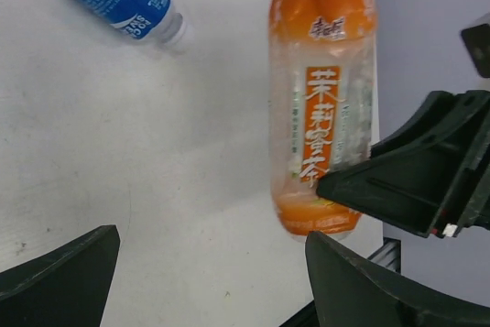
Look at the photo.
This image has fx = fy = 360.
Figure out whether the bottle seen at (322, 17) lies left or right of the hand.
right

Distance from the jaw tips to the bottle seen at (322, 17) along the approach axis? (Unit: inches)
5.1

